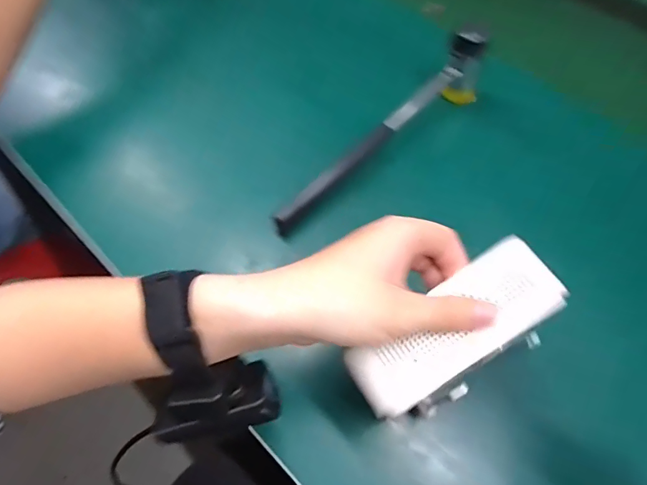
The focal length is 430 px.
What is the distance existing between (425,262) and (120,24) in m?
0.507

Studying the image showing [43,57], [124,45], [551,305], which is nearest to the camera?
[551,305]

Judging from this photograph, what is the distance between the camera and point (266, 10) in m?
0.651

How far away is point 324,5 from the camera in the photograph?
68.3cm

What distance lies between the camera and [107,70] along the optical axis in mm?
533

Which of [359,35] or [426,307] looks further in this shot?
[359,35]

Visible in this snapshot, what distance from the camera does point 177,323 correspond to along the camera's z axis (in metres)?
0.212

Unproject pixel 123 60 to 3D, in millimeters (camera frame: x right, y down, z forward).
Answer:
(-255, -232, 541)

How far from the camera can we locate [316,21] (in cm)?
68.5

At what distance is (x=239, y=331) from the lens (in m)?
0.217

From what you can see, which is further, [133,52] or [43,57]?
[133,52]

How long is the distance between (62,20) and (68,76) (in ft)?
0.203

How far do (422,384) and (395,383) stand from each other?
1.4 cm

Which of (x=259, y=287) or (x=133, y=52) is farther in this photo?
(x=133, y=52)

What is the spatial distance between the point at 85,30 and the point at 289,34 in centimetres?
29.5

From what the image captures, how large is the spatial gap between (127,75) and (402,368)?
0.518 m

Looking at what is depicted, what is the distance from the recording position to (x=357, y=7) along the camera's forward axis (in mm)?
693

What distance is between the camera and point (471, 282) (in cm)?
24.2

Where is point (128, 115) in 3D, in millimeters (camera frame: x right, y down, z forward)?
(-257, -168, 559)

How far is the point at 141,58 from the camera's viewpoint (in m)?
0.553

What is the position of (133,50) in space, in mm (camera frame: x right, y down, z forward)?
(-245, -247, 546)

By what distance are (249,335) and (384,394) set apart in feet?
0.255

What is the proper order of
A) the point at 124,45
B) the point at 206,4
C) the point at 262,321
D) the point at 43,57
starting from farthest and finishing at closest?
the point at 206,4
the point at 124,45
the point at 43,57
the point at 262,321
